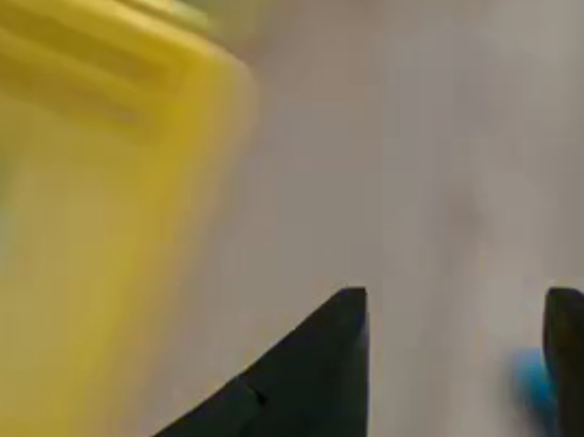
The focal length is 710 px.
the surface at (477, 335) compared to the surface at (165, 55), nearer ... the surface at (165, 55)
est. distance the surface at (488, 328) to the surface at (368, 274) ... 0.046 meters
measured depth of the surface at (77, 134) ... 0.224 meters
